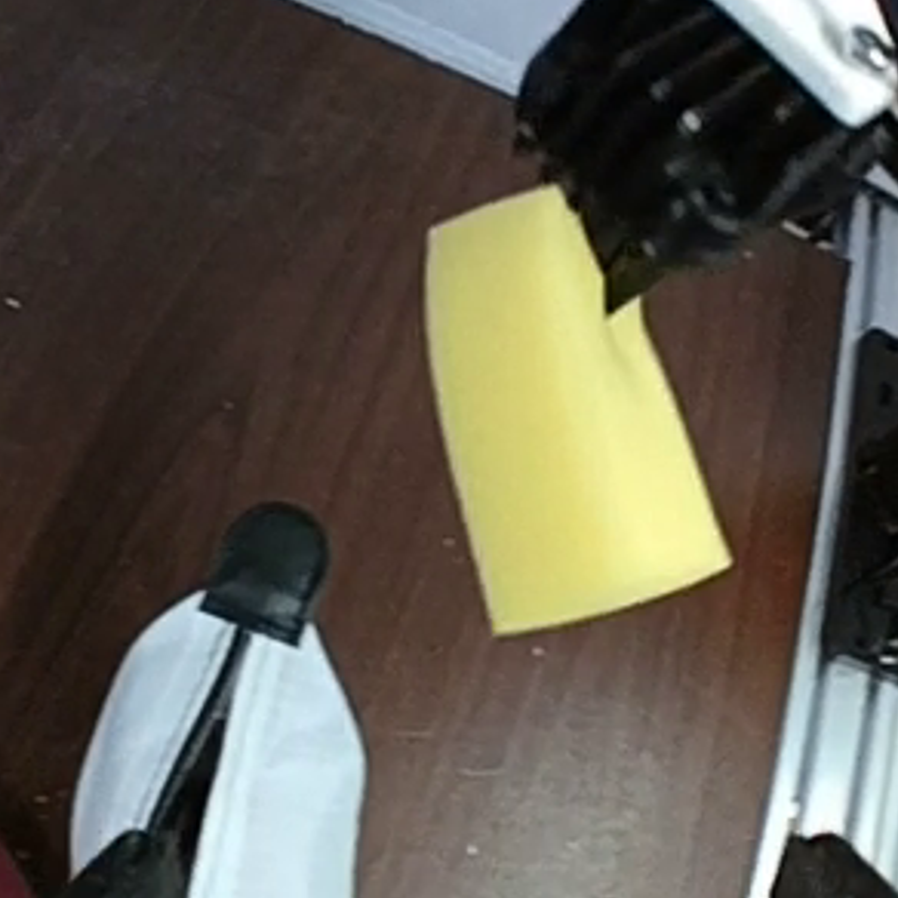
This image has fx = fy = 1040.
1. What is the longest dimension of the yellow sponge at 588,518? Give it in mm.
86mm
